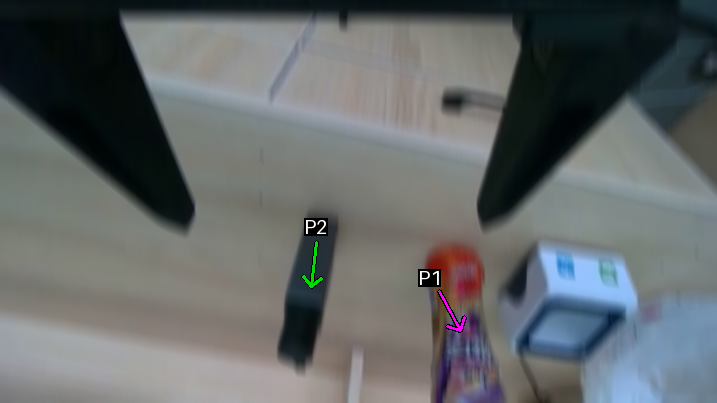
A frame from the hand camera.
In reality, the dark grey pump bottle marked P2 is 3 cm wide.
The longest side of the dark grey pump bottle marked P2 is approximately 14 cm.
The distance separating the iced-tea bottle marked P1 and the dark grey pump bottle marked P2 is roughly 14 cm.
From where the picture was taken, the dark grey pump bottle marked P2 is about 32 cm away.
